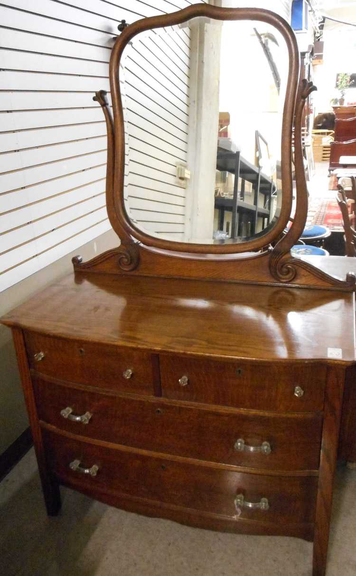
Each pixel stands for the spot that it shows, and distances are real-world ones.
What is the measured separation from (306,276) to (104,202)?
3.87ft

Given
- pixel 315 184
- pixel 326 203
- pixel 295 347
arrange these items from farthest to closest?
pixel 315 184 > pixel 326 203 > pixel 295 347

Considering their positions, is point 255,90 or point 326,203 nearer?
point 255,90

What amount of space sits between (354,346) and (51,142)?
1387 millimetres

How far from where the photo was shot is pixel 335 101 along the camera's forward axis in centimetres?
1050

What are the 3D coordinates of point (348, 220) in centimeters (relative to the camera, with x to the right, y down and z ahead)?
(109, -43, 253)

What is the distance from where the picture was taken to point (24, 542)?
1.45 metres

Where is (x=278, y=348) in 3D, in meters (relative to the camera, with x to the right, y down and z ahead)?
(0.26, 0.15, 1.00)

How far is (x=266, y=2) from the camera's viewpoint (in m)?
3.71

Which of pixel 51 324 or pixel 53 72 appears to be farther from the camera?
pixel 53 72

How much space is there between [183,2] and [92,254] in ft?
5.33

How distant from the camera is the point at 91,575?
1.34 m

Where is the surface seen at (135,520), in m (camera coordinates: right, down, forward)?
(-0.16, 0.89, 1.52)

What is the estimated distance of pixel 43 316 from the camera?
1231 millimetres

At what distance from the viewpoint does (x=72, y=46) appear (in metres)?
1.64

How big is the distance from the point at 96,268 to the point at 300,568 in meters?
1.27

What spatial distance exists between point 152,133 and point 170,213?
31 cm

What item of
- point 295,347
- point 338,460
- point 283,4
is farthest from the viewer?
point 283,4

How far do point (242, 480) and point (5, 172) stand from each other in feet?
4.37

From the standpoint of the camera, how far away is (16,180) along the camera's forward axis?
1.50 meters

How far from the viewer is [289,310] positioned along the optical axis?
1.19 m

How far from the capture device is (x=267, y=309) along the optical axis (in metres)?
1.21

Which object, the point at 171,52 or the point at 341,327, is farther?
the point at 171,52
